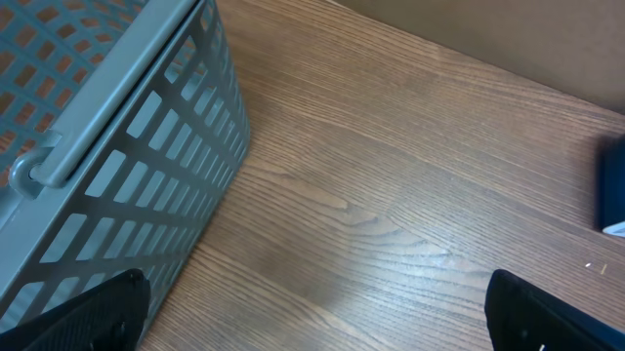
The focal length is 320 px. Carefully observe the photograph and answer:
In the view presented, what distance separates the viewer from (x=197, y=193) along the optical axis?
0.294 metres

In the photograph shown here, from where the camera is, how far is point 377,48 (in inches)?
17.32

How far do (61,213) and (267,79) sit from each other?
345mm

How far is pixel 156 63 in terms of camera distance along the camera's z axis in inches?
5.60

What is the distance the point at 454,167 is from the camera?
0.393m

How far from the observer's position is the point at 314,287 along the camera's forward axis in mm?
365

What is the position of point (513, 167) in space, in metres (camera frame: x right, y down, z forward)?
(0.246, -0.011, 0.390)

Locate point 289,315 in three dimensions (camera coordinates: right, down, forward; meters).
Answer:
(-0.028, 0.158, 0.358)

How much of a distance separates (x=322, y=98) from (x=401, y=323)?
29.0 centimetres

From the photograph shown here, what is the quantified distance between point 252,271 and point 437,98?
32.1cm

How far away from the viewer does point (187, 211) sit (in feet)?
0.944

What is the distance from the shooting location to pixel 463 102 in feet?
1.359

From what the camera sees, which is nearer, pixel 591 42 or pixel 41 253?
pixel 41 253

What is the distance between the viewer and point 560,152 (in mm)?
392

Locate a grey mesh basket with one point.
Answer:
[108,146]

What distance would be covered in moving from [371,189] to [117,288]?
1.102 feet

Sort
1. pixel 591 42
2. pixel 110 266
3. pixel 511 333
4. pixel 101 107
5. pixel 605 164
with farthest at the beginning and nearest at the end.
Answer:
pixel 605 164, pixel 591 42, pixel 110 266, pixel 101 107, pixel 511 333

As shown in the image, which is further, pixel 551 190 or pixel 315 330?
pixel 551 190
